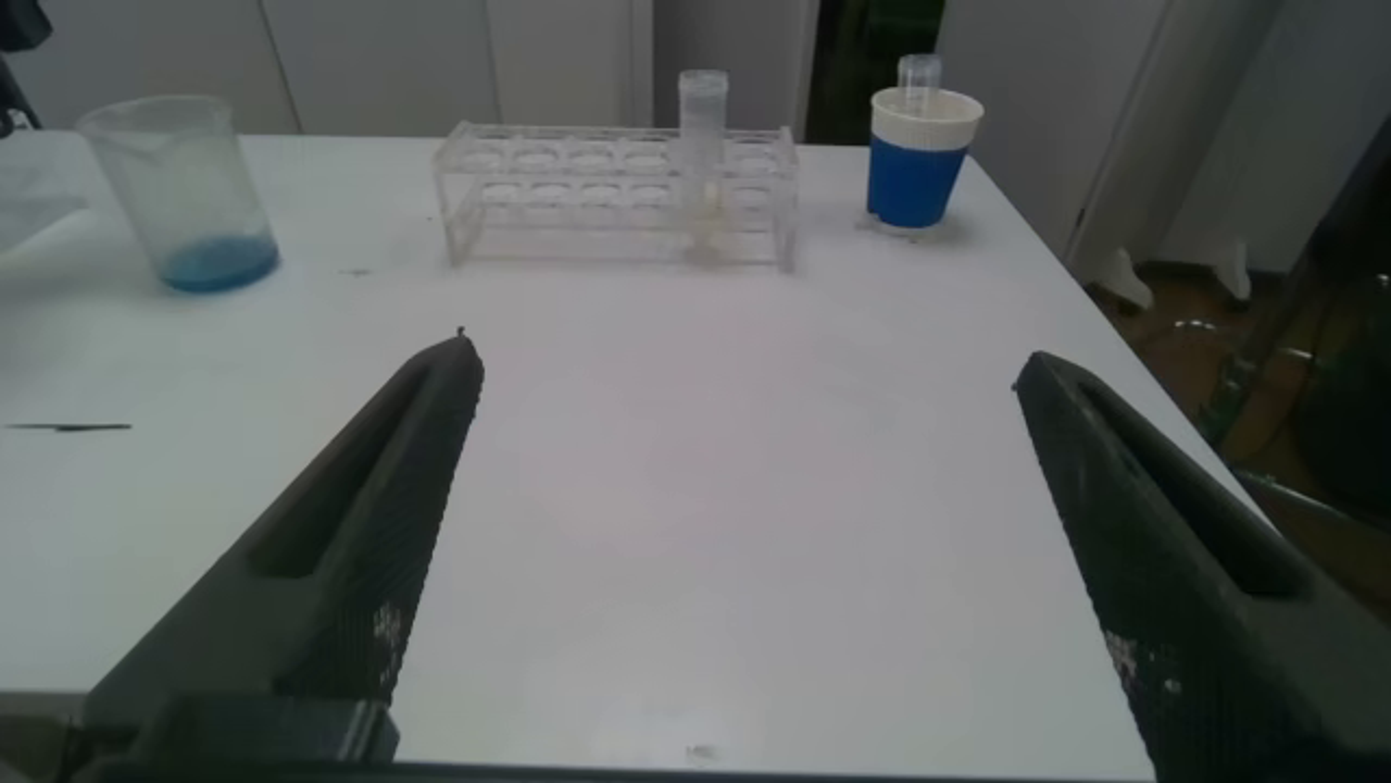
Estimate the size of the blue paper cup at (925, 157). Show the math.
Physical size ≈ 8.9 cm
Opposite edges: (922, 228), (928, 104)
Size in pixels = √((928 − 922)² + (228 − 104)²) = 124 px
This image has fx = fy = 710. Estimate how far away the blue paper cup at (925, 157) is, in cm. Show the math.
Distance from the camera = focal length × physical size / size in pixels = 710 × 8.9 / 124 = 51.0 cm
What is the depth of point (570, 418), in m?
0.37
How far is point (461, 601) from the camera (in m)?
0.28
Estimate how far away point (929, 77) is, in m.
0.52
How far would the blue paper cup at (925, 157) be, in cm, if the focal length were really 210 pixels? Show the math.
Distance from the camera = focal length × physical size / size in pixels = 210 × 8.9 / 124 = 15.1 cm
